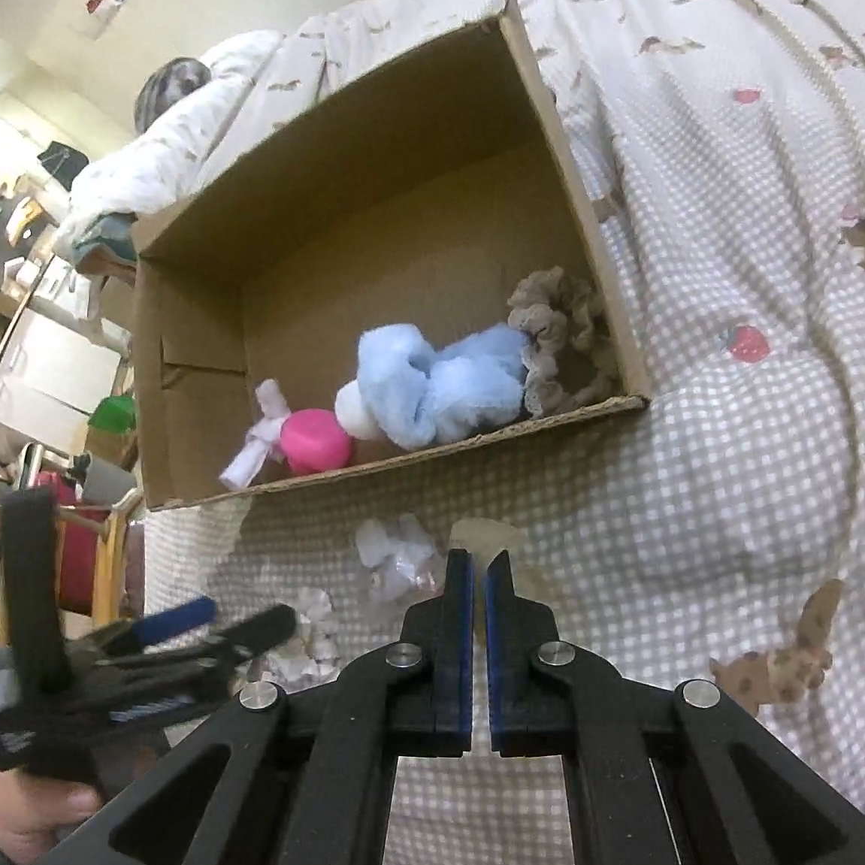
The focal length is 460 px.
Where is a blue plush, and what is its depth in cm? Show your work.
Location: (424, 396)
Edges: (359, 387), (522, 387)
Apparent span = 522 - 359 = 163 px
True span ≈ 7.1 cm
Depth = focal length × true span / apparent span = 460 × 7.1 / 163 = 20.0 cm
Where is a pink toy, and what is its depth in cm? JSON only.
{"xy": [307, 437], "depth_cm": 25.9}
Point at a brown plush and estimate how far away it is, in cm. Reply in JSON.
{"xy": [754, 681], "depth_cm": 13.6}
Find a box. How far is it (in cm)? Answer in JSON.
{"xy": [407, 199], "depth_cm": 26.8}
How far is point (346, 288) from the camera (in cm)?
28.8
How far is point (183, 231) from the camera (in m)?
0.24
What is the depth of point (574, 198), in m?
0.13
